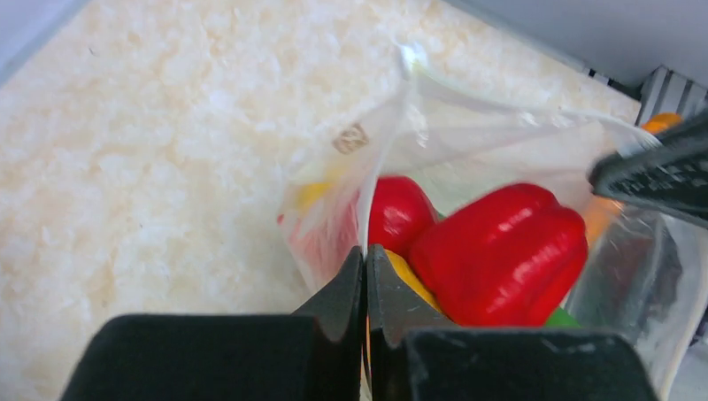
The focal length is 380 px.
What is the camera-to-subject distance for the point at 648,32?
49.5 cm

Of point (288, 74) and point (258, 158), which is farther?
point (288, 74)

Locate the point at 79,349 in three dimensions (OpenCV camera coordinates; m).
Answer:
(-0.277, 0.150, 0.391)

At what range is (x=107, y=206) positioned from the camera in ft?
1.420

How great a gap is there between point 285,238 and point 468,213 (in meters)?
0.265

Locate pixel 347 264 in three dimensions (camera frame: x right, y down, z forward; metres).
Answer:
(-0.002, 0.020, 0.121)

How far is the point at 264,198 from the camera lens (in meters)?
0.444

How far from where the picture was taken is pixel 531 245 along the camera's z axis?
188mm

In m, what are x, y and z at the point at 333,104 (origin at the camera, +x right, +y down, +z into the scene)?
(-0.026, -0.121, 0.483)

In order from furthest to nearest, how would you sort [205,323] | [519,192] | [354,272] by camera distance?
[519,192] > [354,272] > [205,323]

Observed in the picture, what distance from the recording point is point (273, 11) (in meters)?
0.518

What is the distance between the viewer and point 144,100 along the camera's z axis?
1.548 ft

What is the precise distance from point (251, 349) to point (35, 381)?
0.490 m

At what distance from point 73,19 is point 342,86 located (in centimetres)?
35.7

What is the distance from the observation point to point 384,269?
0.115 m

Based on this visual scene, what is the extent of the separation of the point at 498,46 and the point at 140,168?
1.591ft

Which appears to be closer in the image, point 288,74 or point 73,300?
point 73,300

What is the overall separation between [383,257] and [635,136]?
12.2cm

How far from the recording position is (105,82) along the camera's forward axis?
47.6 centimetres

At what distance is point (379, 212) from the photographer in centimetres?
23.1

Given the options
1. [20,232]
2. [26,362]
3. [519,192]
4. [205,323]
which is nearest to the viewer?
[205,323]

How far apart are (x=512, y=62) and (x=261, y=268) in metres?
0.424

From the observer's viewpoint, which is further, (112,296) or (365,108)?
(365,108)
